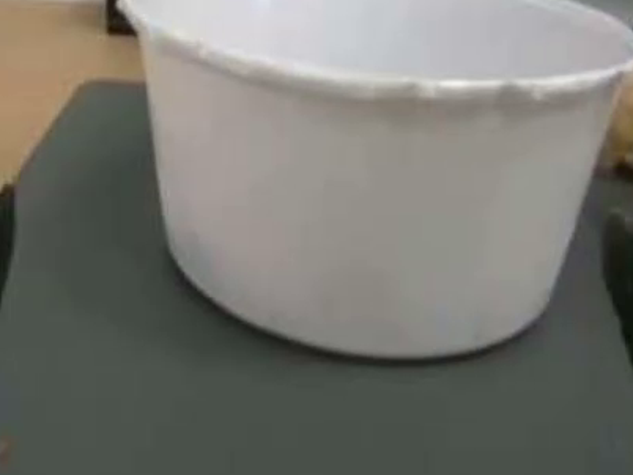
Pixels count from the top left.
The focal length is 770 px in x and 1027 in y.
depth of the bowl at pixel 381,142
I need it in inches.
10.3 inches
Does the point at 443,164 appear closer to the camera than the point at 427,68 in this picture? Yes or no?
yes
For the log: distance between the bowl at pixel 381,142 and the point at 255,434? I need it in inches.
3.4 inches
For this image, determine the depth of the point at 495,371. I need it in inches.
12.3 inches
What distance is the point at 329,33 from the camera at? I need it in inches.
17.8 inches
